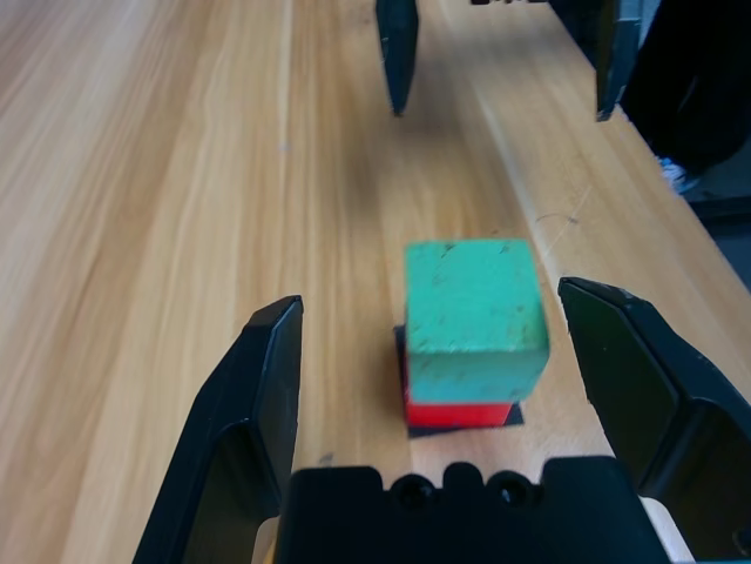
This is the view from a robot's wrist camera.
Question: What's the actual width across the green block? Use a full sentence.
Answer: The true width of the green block is 41 millimetres.

